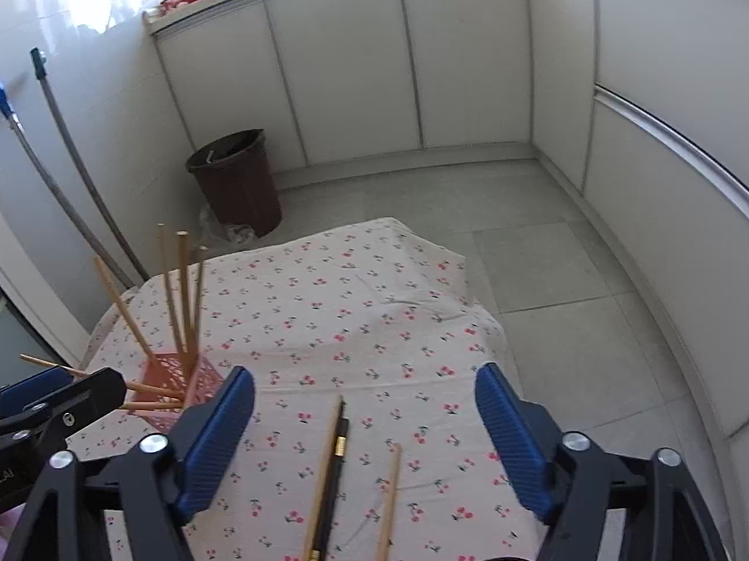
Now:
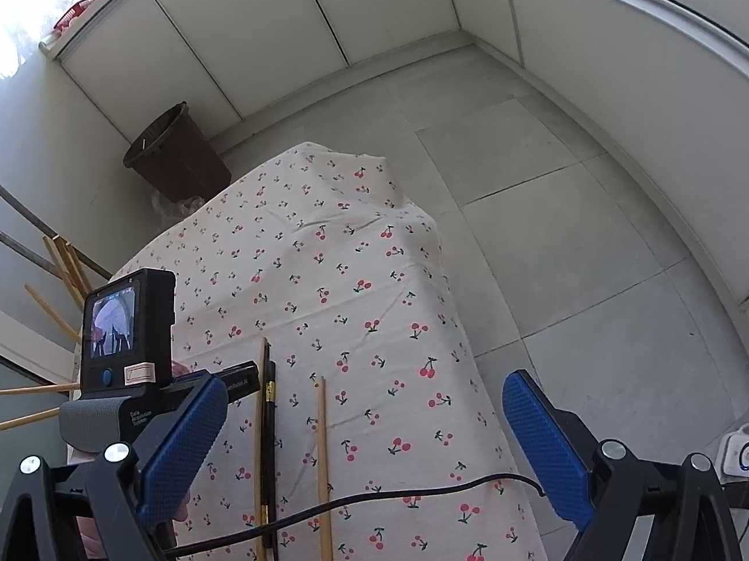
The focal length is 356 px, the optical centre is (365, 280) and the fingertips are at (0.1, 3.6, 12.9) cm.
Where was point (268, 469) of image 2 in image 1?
[325, 518]
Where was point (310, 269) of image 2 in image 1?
[396, 343]
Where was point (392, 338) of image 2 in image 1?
[468, 423]
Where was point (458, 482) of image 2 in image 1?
[508, 548]
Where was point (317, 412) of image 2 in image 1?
[389, 474]
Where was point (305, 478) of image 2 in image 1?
[365, 531]
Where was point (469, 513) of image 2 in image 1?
out of view
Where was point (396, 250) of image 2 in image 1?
[478, 348]
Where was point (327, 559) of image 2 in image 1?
out of view
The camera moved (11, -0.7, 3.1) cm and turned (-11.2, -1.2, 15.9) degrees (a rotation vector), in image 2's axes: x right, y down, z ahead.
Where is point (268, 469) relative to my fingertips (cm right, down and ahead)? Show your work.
Match in image 1: (325, 518)
Lens distortion: too large to triangulate
Depth ≈ 27.4 cm
Right of the camera ≈ -8.6 cm
Down from the camera ≈ 16.8 cm
Offset = (right, down, depth) − fingertips = (-8.6, 16.8, 27.4) − (0.1, 3.6, 12.9) = (-8.7, 13.2, 14.5) cm
Between the fingers? no
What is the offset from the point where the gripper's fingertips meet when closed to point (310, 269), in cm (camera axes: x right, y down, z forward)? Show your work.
Match in image 1: (396, 343)
Lens distortion: small
Without the rotation = (396, 343) rotated by (11.2, 1.2, -15.9) degrees = (409, 262)
Parallax in x = 409 − 310 = 99 px
Pixels from centre = 409 − 365 = 44 px
Depth = (focal length × move right − pixels from centre × move ahead) / parallax = (356 × 11 − 44 × 3.1) / 99 = (3916 − 136.4) / 99 = 3779.6 / 99 = 38.2 cm
Right of the camera = (x − centre x) × depth / focal length = (310 − 365) × 38.2 / 356 = -5.9 cm
Down from the camera = (y − centre y) × depth / focal length = (269 − 280) × 38.2 / 356 = -1.2 cm
Offset = (right, down, depth) − fingertips = (-5.9, -1.2, 38.2) − (0.1, 3.6, 12.9) = (-6.0, -4.8, 25.3) cm
Between the fingers? no
